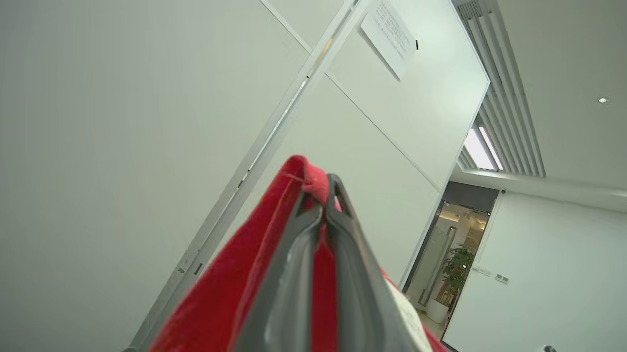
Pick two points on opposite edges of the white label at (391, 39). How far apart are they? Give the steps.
True size ≈ 13.0 cm
Opposite edges: (377, 50), (407, 28)
Size in the image = √((407 − 377)² + (50 − 28)²) = 37 px
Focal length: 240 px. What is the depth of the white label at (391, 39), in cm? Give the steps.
Distance from the camera = focal length × true size ÷ size in the image = 240 × 13.0 ÷ 37 = 84.3 cm
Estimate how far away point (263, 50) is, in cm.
70.1
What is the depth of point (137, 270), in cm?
60.8
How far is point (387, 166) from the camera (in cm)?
108.8
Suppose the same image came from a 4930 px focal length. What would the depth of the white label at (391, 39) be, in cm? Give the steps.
Distance from the camera = focal length × true size ÷ size in the image = 4930 × 13.0 ÷ 37 = 1732.2 cm
